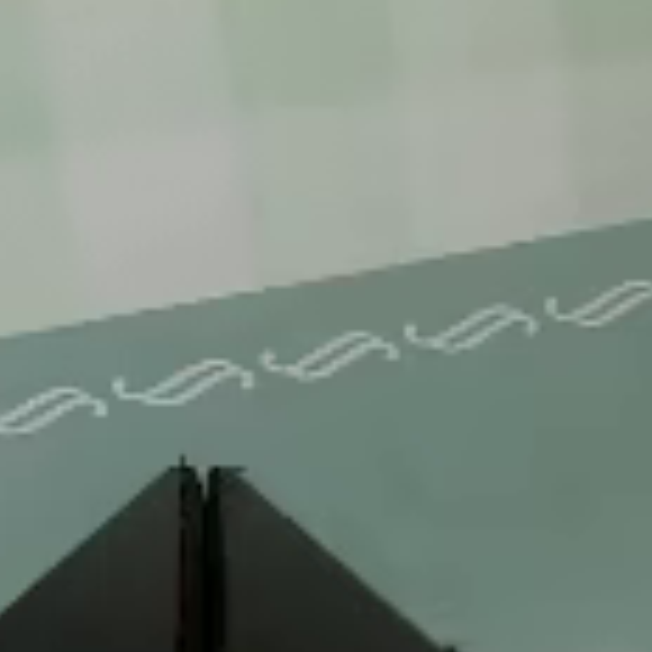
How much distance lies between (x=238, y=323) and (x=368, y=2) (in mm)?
78

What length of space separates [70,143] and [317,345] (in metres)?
0.075

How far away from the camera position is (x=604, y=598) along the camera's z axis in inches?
13.77

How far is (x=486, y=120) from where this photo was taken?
0.315m

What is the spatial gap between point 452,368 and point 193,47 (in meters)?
0.098

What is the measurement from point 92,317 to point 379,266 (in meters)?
0.068

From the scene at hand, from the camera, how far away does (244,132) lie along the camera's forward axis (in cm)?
30.3

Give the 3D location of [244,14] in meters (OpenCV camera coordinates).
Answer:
(-0.018, -0.069, 0.297)

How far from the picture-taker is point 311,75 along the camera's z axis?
0.995ft

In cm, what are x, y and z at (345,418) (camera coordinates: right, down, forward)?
(0.5, 2.2, 32.4)

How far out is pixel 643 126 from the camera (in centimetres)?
32.5

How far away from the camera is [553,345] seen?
13.07 inches

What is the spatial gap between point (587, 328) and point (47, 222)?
13.2 centimetres

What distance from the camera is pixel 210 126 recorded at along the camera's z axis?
0.986 feet

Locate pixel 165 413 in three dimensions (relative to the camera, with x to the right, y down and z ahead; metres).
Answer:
(-0.037, 0.020, 0.313)

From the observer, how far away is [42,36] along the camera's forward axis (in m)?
0.287

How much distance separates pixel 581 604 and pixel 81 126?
0.173 meters

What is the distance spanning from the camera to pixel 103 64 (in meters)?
0.292
